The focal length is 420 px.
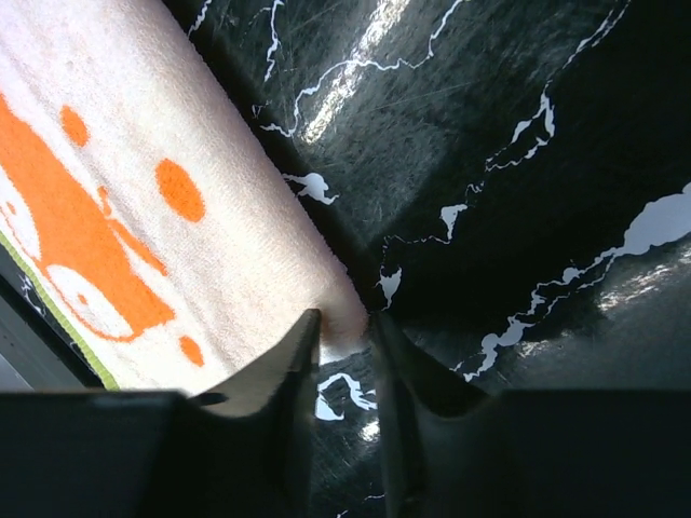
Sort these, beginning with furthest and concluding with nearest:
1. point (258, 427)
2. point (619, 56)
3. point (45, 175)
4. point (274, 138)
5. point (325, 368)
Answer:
point (45, 175), point (325, 368), point (274, 138), point (619, 56), point (258, 427)

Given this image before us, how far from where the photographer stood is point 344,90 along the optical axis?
120 millimetres

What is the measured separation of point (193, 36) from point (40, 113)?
103mm

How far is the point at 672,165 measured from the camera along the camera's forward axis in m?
0.090

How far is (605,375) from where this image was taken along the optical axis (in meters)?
0.119

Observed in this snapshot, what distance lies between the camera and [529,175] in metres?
0.105

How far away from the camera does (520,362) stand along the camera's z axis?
0.131 metres

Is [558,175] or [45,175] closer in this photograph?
[558,175]

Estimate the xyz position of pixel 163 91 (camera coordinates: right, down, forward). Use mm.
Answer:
(-63, -58, 142)

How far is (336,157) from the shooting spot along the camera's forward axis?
131mm

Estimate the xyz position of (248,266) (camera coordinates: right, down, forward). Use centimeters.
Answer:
(-3.8, 0.1, 16.1)

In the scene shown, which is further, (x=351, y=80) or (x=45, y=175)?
(x=45, y=175)

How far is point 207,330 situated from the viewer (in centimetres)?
20.0

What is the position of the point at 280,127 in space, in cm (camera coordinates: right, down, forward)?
(-2.3, -4.4, 13.7)

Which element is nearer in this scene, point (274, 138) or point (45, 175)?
point (274, 138)

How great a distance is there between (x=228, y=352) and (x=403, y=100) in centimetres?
14.1

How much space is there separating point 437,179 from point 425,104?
0.067ft

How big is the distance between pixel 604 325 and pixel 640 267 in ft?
0.064

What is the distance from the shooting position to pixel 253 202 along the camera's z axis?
0.475ft

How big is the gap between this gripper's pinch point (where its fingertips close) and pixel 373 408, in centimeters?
5.2

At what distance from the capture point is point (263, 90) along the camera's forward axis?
133 mm

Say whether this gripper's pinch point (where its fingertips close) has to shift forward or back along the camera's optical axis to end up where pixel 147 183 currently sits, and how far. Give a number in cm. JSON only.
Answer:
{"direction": "forward", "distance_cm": 2.2}

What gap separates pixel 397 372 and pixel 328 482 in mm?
168

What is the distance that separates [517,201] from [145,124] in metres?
0.132

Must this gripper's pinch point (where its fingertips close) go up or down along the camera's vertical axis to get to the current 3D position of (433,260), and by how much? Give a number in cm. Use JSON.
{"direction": "up", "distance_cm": 2.0}

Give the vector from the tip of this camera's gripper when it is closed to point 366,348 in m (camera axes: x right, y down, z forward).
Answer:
(0.008, 0.012, 0.011)

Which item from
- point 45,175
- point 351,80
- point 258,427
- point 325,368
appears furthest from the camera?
point 45,175
